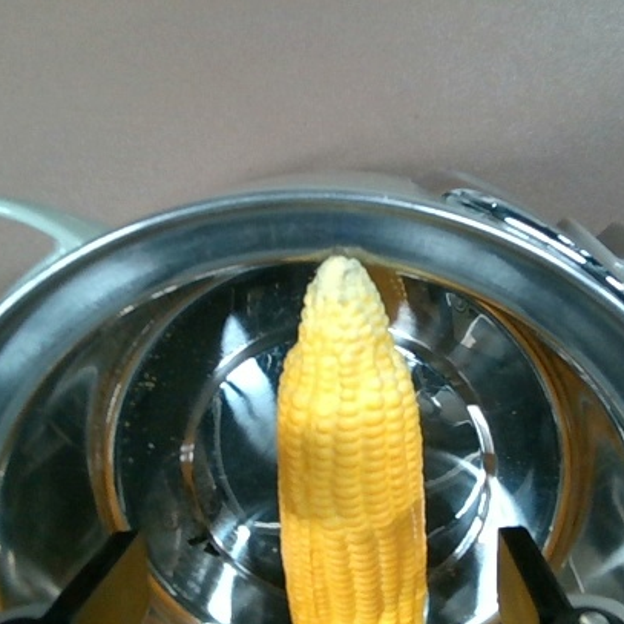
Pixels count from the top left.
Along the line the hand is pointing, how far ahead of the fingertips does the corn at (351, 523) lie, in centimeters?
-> 1.3 centimetres
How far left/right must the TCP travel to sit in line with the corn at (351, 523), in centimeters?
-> 0.7 centimetres to the right
